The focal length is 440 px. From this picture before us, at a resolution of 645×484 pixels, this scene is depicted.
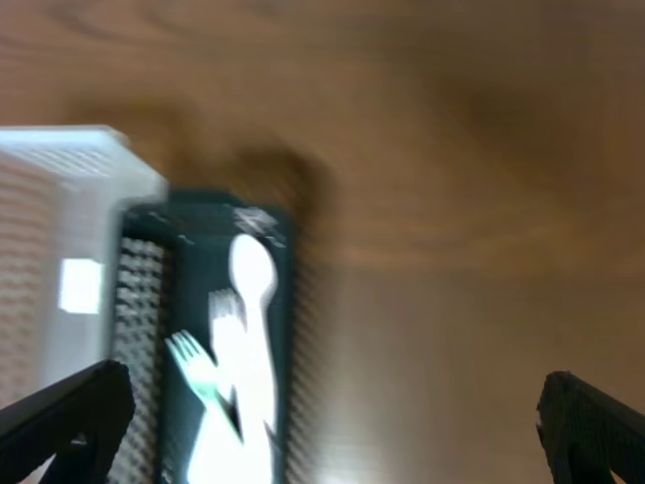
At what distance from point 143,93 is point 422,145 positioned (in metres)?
0.263

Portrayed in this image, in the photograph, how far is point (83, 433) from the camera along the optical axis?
0.081 m

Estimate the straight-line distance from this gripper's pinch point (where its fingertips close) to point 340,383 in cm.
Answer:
27.7

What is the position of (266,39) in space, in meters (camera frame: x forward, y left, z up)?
(0.401, 0.051, 0.186)

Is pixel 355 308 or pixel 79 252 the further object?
pixel 79 252

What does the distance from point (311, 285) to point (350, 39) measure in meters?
0.223

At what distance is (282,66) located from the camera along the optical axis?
39.6 cm

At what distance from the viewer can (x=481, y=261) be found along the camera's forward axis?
356 mm

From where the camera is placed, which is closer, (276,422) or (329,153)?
(276,422)

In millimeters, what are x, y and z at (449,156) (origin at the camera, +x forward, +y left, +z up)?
(369, -109, 73)

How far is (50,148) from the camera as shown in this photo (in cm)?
34.1

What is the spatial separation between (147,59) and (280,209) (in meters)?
0.237

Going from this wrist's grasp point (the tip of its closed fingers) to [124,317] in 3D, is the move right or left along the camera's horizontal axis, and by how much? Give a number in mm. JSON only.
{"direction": "left", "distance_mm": 144}

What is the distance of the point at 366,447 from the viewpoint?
1.151ft

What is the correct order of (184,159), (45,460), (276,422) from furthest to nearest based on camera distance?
(184,159) → (276,422) → (45,460)

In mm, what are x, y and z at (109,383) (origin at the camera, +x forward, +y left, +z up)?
(90, 44, -29)

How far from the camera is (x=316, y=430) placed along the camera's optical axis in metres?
0.357

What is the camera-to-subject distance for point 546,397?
0.093 m

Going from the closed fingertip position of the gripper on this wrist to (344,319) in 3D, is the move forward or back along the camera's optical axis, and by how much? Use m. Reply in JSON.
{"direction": "forward", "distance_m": 0.269}

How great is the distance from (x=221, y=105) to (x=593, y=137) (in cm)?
32.4

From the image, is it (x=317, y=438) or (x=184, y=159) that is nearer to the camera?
(x=317, y=438)

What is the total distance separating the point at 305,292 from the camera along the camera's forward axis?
37.1cm

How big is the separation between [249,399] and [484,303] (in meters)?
0.207

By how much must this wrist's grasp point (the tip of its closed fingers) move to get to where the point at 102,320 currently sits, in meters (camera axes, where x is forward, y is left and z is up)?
(0.204, 0.151, -0.019)

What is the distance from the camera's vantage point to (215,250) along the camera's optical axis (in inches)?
14.87

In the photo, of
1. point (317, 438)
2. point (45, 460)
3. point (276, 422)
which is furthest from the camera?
point (317, 438)
